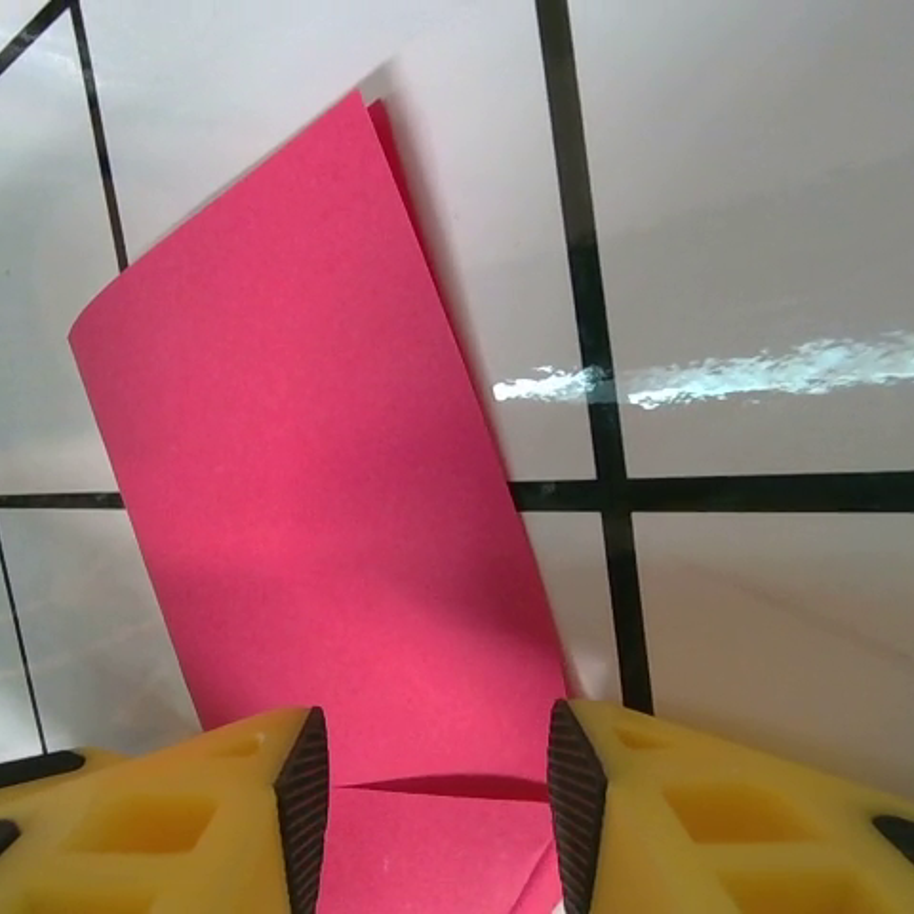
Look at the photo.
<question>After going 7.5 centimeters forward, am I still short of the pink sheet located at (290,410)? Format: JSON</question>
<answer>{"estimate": false}</answer>
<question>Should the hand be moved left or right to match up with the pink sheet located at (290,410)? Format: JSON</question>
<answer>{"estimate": "left"}</answer>
